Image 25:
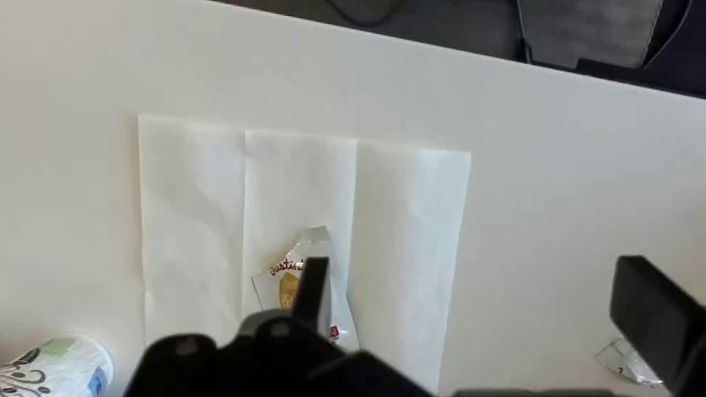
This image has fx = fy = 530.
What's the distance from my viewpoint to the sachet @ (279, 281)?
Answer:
39.9 cm.
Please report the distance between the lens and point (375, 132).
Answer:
36.6 cm.
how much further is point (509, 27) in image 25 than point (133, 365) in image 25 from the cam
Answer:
74.5 cm.
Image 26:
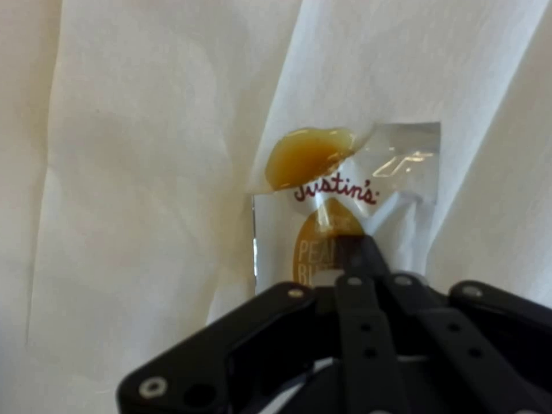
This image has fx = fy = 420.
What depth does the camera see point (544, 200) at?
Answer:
16.2 cm.
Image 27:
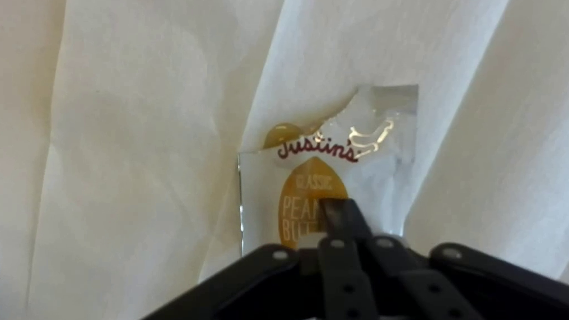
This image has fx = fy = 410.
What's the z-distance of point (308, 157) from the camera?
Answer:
16.4 cm.
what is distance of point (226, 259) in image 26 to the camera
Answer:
18.1 cm.
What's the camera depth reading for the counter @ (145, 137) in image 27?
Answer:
17.3 cm.
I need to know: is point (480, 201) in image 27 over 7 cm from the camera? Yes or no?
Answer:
Yes.
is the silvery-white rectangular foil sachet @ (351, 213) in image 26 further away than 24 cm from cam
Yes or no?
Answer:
No.
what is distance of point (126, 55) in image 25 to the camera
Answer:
37.9 cm.
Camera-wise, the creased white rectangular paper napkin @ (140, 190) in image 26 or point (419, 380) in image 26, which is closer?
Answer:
Point (419, 380) in image 26.
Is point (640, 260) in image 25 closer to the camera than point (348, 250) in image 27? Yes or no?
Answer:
No.
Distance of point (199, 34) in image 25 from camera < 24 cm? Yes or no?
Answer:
No.
